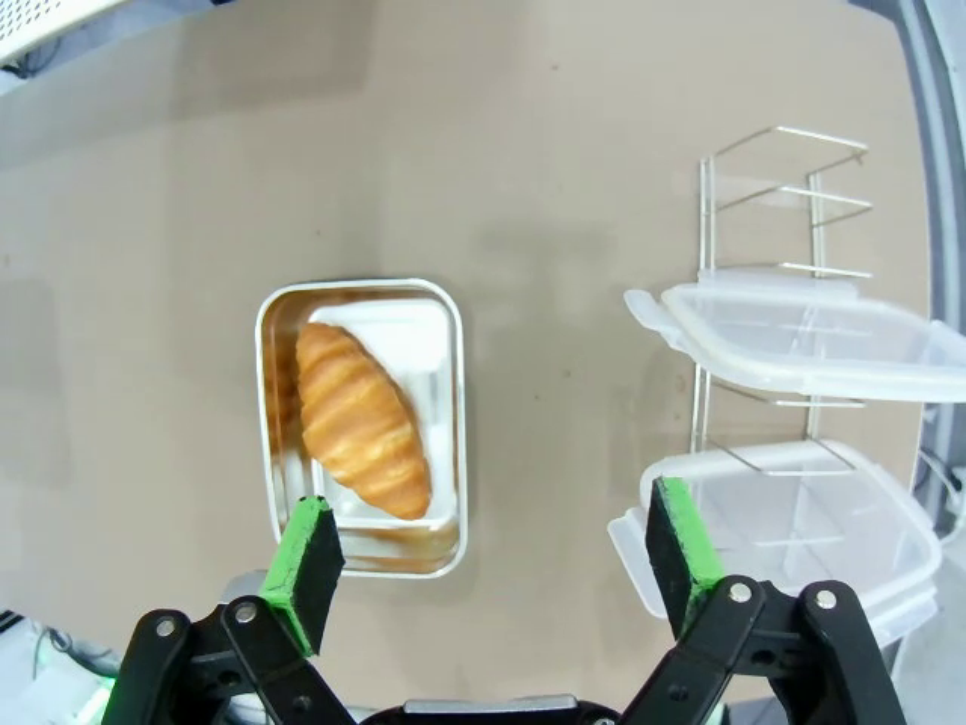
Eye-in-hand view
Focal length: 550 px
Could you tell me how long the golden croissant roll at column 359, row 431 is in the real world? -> Approximately 12.9 cm.
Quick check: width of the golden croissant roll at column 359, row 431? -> 6.8 cm wide.
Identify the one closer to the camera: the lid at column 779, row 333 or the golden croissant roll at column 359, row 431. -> The lid, I think.
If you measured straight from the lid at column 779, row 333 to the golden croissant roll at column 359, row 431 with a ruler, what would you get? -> They're about 24.3 cm apart.
